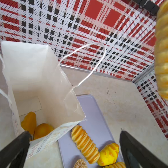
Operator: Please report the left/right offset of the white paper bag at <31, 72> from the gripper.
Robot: Just about 0.140 m to the left.
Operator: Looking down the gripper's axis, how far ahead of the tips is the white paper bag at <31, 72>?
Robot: Roughly 0.236 m ahead of the tips.
